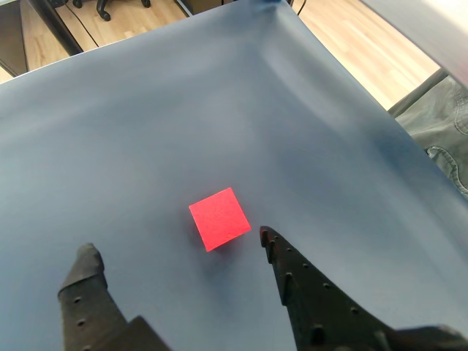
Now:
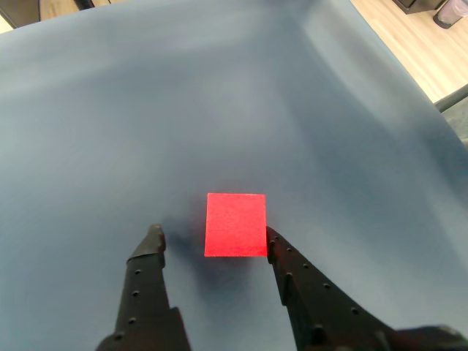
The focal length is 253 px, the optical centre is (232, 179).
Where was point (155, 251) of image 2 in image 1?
on the gripper
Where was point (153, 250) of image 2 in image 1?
on the gripper
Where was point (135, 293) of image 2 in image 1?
on the gripper
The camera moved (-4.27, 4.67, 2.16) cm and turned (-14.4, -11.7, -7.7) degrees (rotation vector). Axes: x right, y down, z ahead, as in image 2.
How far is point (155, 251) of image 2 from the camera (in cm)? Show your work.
Match in image 1: it moves with the camera, so can't triangulate
Depth ~ 11.8 cm
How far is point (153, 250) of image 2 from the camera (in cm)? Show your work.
Match in image 1: it moves with the camera, so can't triangulate
Depth ~ 11.8 cm
